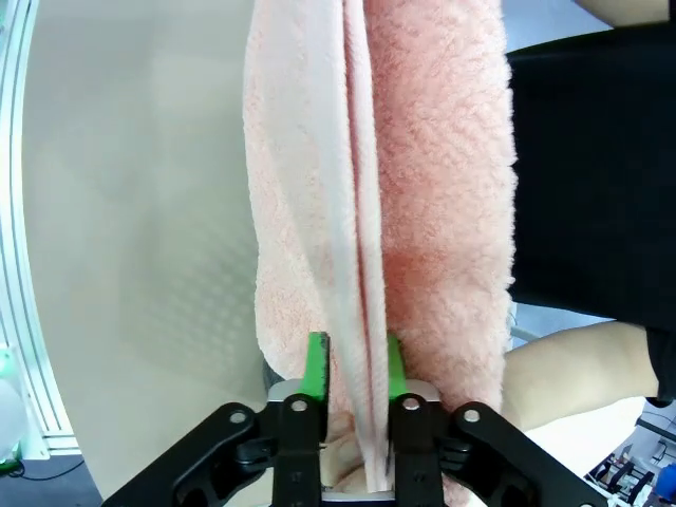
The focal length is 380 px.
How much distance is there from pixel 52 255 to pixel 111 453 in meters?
0.313

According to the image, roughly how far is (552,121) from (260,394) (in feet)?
1.763

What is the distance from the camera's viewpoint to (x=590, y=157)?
12.91 inches

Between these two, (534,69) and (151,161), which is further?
(151,161)

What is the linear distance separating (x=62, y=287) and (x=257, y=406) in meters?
0.331

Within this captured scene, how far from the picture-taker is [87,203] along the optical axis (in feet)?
1.367

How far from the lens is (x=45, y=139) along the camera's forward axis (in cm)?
37.9

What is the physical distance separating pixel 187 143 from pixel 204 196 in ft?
0.248

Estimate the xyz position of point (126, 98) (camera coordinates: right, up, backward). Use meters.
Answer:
(-0.280, 0.210, -0.415)

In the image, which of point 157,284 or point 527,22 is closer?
point 157,284

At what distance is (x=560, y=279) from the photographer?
1.328 feet

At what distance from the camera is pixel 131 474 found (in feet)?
1.562

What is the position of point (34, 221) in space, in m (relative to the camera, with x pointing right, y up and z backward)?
(-0.404, 0.050, -0.388)

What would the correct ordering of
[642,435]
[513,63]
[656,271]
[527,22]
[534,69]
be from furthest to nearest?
[642,435] > [527,22] > [513,63] > [534,69] > [656,271]

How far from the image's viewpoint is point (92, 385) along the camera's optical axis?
0.444 meters

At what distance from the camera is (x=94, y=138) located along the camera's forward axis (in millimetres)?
408

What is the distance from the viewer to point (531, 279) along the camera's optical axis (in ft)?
1.466
